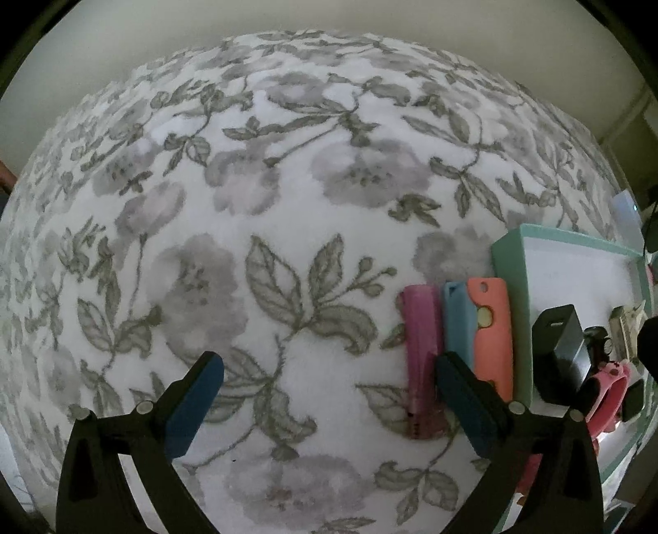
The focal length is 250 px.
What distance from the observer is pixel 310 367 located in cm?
11.7

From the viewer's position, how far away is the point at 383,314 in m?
0.124

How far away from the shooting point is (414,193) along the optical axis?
14.2 centimetres

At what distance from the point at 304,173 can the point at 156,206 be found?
104 millimetres

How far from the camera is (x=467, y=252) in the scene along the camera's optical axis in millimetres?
134

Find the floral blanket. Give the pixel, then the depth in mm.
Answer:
(288, 185), 142 mm

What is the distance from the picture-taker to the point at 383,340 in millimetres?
121

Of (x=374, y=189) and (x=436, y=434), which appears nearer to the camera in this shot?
(x=436, y=434)

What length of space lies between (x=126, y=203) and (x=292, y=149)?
13.3 cm

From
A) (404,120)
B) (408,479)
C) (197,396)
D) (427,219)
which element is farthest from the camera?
(404,120)

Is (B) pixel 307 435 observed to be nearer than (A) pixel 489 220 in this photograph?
Yes

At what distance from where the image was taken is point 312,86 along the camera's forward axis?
164 millimetres

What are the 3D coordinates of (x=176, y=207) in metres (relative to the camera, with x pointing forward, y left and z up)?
(0.139, 0.099, 0.049)

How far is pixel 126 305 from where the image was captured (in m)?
0.121

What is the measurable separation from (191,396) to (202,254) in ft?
0.269

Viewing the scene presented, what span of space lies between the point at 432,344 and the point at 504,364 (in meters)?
0.041

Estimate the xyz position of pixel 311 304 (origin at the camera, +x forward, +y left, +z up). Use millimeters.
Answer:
(125, 8, -11)

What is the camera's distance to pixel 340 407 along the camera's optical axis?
0.367 feet
